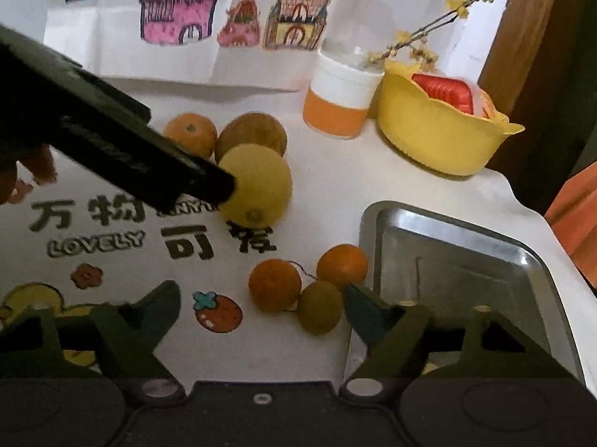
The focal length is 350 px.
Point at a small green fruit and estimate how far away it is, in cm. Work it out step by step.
Location: (320, 307)
Edges: (307, 332), (331, 284)
Span in pixels = sqrt((331 - 307)^2 + (332 - 284)^2) = 54 px
Actual span: about 3.1 cm
Distance from the camera = focal length * actual span / span in pixels = 350 * 3.1 / 54 = 20.1 cm
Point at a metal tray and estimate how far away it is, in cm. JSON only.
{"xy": [493, 255], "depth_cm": 28.2}
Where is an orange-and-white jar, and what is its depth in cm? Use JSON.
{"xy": [341, 97], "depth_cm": 38.0}
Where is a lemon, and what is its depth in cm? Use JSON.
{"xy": [259, 183], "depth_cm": 22.3}
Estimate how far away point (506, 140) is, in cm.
47.8
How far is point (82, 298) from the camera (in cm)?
17.1
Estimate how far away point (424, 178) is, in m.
0.394
